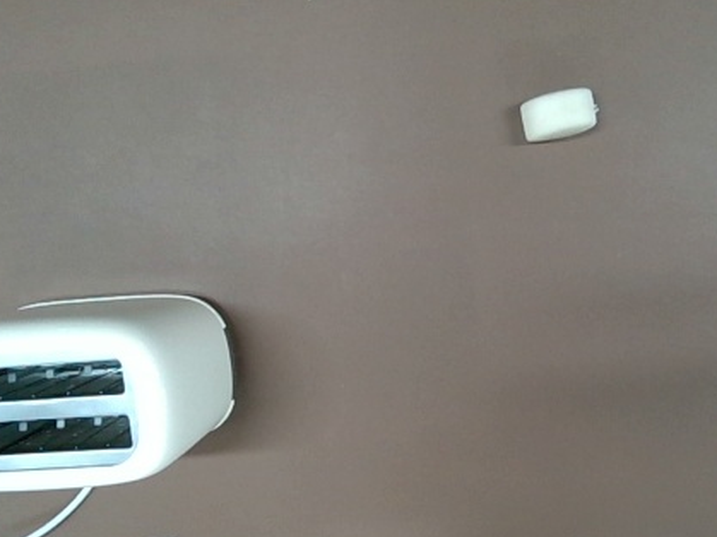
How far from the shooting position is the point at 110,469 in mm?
503

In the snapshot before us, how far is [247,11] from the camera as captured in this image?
629 mm

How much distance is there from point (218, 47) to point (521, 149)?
290mm

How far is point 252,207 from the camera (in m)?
0.64

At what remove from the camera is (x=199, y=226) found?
0.65m

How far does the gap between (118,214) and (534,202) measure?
0.39 meters

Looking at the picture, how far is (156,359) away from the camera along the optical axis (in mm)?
500

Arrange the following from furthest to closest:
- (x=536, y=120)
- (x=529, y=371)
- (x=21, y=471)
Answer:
(x=529, y=371) → (x=536, y=120) → (x=21, y=471)

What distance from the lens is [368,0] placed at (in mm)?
615

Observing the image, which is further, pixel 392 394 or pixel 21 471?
pixel 392 394

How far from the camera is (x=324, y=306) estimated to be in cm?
63.6

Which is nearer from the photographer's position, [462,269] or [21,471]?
[21,471]

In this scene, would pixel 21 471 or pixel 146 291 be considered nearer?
pixel 21 471

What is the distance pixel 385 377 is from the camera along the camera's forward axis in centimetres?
63.2

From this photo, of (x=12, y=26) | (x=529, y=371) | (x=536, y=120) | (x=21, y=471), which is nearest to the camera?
(x=21, y=471)

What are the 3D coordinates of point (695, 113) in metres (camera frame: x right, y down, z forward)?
(0.304, -0.140, 0.585)

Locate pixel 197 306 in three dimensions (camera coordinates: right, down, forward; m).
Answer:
(-0.147, 0.036, 0.625)

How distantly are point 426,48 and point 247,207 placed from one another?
8.62 inches

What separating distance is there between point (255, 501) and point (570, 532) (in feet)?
1.03

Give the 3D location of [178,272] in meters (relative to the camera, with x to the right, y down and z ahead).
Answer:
(-0.170, 0.005, 0.651)

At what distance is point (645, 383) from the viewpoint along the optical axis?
60.2cm

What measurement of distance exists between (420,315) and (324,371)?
0.353 ft

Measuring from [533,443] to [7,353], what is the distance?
45.5 cm
